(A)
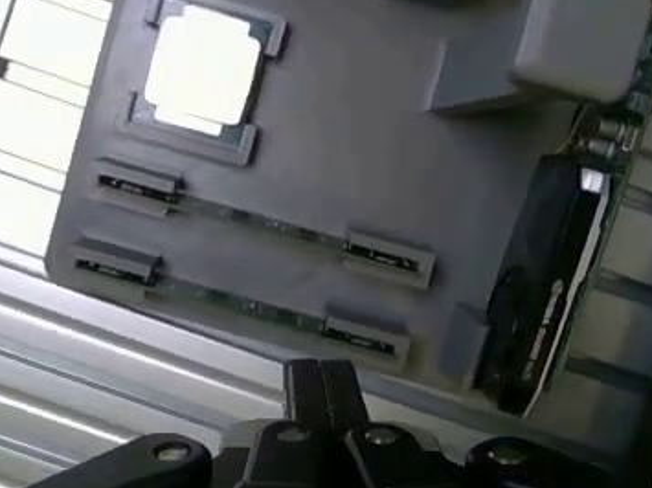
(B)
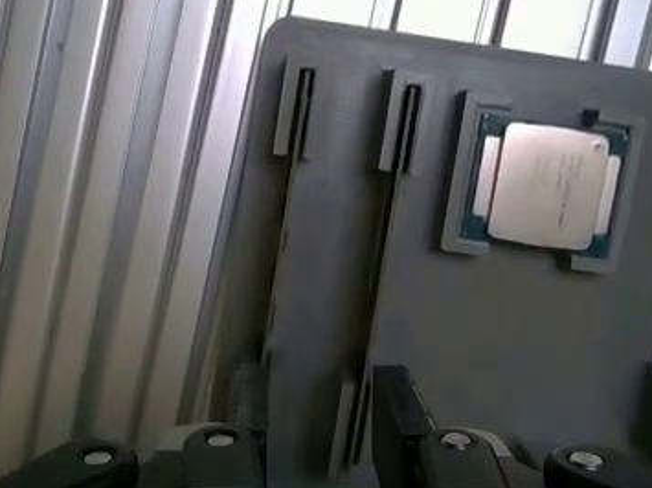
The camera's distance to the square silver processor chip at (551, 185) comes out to 0.260 m.
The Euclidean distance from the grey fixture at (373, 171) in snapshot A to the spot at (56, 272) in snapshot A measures 0.147 m.
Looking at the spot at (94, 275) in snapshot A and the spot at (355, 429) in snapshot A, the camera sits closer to the spot at (355, 429) in snapshot A.
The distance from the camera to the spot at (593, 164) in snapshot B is 0.260 m.
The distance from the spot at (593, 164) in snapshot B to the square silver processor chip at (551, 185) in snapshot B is 0.017 m.
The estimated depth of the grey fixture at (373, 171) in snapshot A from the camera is 0.313 m.
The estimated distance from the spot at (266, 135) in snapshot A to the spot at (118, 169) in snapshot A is 0.065 m.
